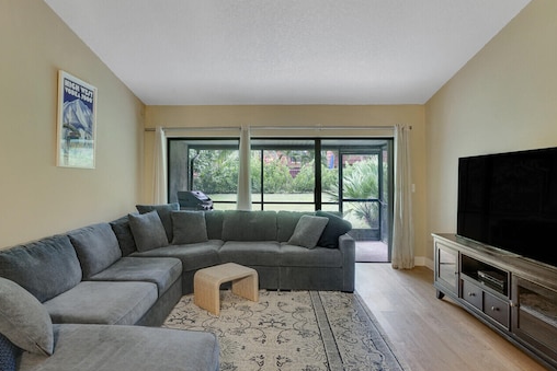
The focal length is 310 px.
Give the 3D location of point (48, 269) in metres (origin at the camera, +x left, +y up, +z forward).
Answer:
(1.64, -0.60, 2.13)

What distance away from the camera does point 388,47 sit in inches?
127

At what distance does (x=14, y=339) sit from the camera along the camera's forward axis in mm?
1370

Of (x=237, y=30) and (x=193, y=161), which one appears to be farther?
(x=193, y=161)

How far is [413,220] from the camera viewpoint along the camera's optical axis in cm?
468

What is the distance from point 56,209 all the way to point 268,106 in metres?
3.04

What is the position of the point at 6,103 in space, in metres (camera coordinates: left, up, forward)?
(1.99, 0.60, 2.10)

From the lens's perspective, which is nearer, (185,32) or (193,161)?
(185,32)

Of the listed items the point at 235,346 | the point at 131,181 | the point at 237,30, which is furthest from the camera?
the point at 131,181

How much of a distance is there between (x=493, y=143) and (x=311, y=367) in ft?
9.02

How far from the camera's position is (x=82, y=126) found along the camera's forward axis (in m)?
3.02

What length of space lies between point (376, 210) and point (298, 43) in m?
2.92

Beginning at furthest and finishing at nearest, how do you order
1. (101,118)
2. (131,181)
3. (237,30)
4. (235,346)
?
(131,181)
(101,118)
(237,30)
(235,346)

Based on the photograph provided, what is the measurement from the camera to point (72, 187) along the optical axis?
115 inches

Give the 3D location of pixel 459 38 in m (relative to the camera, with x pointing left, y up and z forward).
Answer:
(-1.78, 1.46, 3.15)

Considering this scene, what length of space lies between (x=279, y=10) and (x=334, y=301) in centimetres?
284

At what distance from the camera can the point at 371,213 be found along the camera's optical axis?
16.3 ft

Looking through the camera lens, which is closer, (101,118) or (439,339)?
(439,339)

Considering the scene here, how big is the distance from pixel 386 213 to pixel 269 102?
245 centimetres

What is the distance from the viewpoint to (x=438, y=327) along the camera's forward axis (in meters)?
2.82

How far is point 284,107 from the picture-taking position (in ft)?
15.3

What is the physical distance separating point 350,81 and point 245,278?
2.71 meters

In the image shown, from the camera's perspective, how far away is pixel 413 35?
3.04m
